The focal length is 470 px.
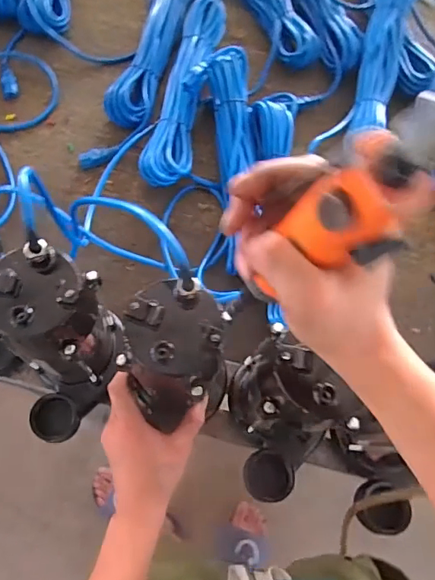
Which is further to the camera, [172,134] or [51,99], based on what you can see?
[51,99]

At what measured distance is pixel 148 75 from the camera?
73.2cm

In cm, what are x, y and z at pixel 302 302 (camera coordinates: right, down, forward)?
(4.2, 0.6, 24.1)

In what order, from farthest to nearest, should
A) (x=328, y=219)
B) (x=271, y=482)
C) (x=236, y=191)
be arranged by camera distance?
(x=271, y=482), (x=236, y=191), (x=328, y=219)

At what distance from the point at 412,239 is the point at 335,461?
0.34 m

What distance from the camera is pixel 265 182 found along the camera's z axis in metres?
0.26

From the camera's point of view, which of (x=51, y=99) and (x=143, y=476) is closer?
(x=143, y=476)

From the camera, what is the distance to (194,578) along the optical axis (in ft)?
1.93

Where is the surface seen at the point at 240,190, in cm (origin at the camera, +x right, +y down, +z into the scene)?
(1.2, -5.5, 26.0)

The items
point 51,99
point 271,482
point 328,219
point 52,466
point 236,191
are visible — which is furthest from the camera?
point 52,466

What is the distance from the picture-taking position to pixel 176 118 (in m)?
0.69

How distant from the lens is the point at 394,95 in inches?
30.45

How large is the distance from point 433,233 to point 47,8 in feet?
2.36

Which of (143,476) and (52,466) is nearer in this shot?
(143,476)

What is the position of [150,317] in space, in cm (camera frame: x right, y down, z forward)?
(-5.5, 2.2, 38.4)

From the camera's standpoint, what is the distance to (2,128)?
720 mm

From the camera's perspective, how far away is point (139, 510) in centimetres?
43.9

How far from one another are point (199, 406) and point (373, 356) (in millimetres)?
264

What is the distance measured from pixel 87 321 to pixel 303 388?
206 millimetres

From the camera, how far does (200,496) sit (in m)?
1.30

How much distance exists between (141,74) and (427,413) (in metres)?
0.66

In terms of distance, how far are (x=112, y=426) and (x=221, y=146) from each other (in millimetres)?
430

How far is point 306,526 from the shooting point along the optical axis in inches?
47.09
